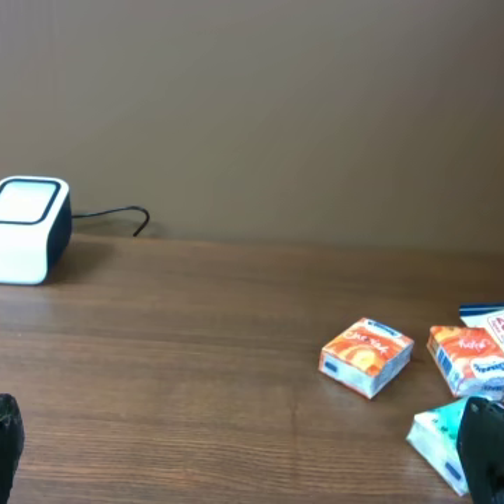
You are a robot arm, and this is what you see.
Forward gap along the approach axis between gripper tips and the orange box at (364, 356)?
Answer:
9 in.
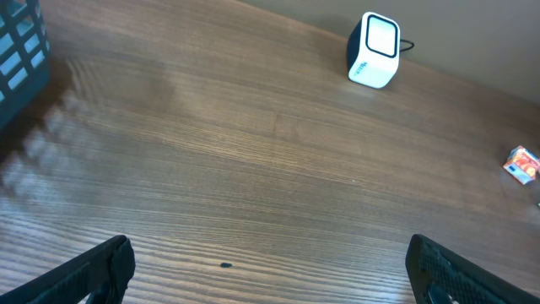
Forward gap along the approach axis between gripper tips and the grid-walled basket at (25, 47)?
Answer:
9 in.
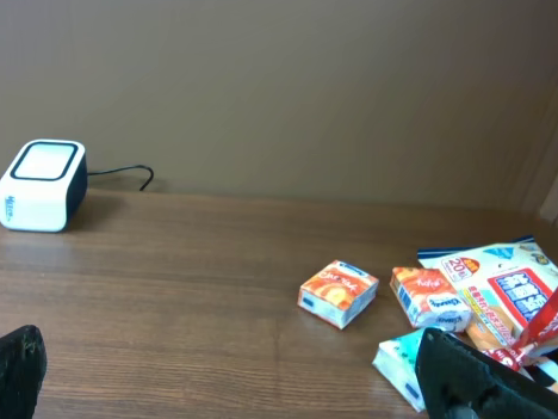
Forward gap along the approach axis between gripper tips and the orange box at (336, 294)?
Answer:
9 in.
